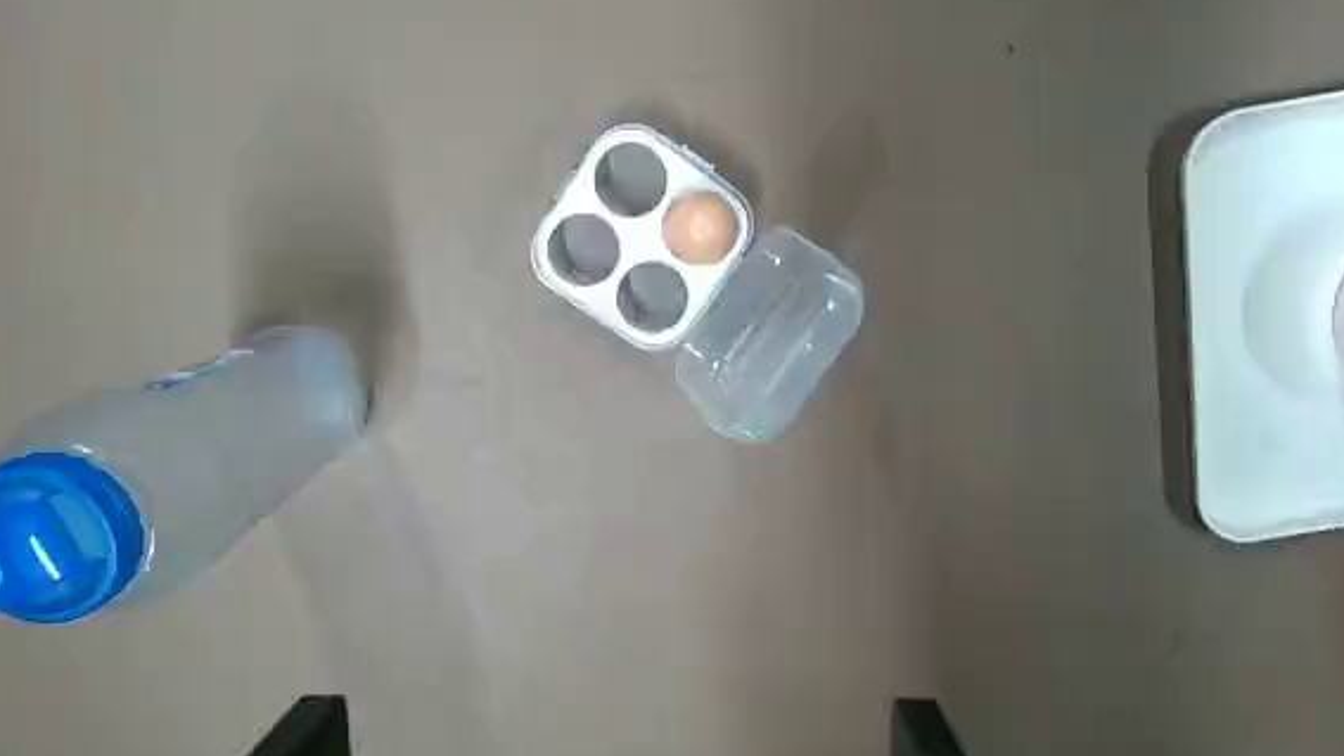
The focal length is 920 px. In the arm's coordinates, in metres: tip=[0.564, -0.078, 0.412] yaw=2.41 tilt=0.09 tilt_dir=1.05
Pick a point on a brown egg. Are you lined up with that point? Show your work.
Brown egg: pixel (700, 228)
Spot straight below the gripper: (659, 352)
Gap right in the image ≈ 0.023 m
Gap up in the image ≈ 0.075 m
Image right, in the arm's axes = (cos(yaw), sin(yaw)) = (cos(2.41), sin(2.41)) = (-0.744, 0.668)
Image up, in the arm's axes = (-sin(yaw), cos(yaw)) = (-0.668, -0.744)
Move = gap right × image right + gap up × image up = 0.023 × (-0.744, 0.668) + 0.075 × (-0.668, -0.744) = (-0.067, -0.040) m
Goal = tip + move = (0.564, -0.078) + (-0.067, -0.040) = (0.497, -0.118) m
Length of the move = √((-0.067)² + (-0.040)²) = 0.078 m
Lined up (within 0.02 m)? 0.078 ≥ 0.02, so no
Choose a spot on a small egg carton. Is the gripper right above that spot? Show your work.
Small egg carton: pixel (600, 247)
Spot straight below the gripper: (659, 352)
Gap right in the image ≈ -0.033 m
Gap up in the image ≈ 0.063 m
Image right, in the arm's axes = (cos(yaw), sin(yaw)) = (cos(2.41), sin(2.41)) = (-0.744, 0.668)
Image up, in the arm's axes = (-sin(yaw), cos(yaw)) = (-0.668, -0.744)
Move = gap right × image right + gap up × image up = -0.033 × (-0.744, 0.668) + 0.063 × (-0.668, -0.744) = (-0.018, -0.069) m
Goal = tip + move = (0.564, -0.078) + (-0.018, -0.069) = (0.546, -0.147) m
Length of the move = √((-0.018)² + (-0.069)²) = 0.071 m
Lined up (within 0.02 m)? 0.071 ≥ 0.02, so no
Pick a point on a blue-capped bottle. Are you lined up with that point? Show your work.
Blue-capped bottle: pixel (126, 489)
Spot straight below the gripper: (659, 352)
Gap right in the image ≈ -0.194 m
Gap up in the image ≈ -0.016 m
Image right, in the arm's axes = (cos(yaw), sin(yaw)) = (cos(2.41), sin(2.41)) = (-0.744, 0.668)
Image up, in the arm's axes = (-sin(yaw), cos(yaw)) = (-0.668, -0.744)
Move = gap right × image right + gap up × image up = -0.194 × (-0.744, 0.668) + (-0.016) × (-0.668, -0.744) = (0.155, -0.118) m
Goal = tip + move = (0.564, -0.078) + (0.155, -0.118) = (0.719, -0.196) m
Length of the move = √(0.155² + (-0.118)²) = 0.195 m
Lined up (within 0.02 m)? 0.195 ≥ 0.02, so no
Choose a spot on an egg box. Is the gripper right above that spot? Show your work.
Egg box: pixel (667, 264)
Spot straight below the gripper: (659, 352)
Gap right in the image ≈ 0.006 m
Gap up in the image ≈ 0.055 m
Image right, in the arm's axes = (cos(yaw), sin(yaw)) = (cos(2.41), sin(2.41)) = (-0.744, 0.668)
Image up, in the arm's axes = (-sin(yaw), cos(yaw)) = (-0.668, -0.744)
Move = gap right × image right + gap up × image up = 0.006 × (-0.744, 0.668) + 0.055 × (-0.668, -0.744) = (-0.041, -0.037) m
Goal = tip + move = (0.564, -0.078) + (-0.041, -0.037) = (0.523, -0.115) m
Length of the move = √((-0.041)² + (-0.037)²) = 0.055 m
Lined up (within 0.02 m)? 0.055 ≥ 0.02, so no
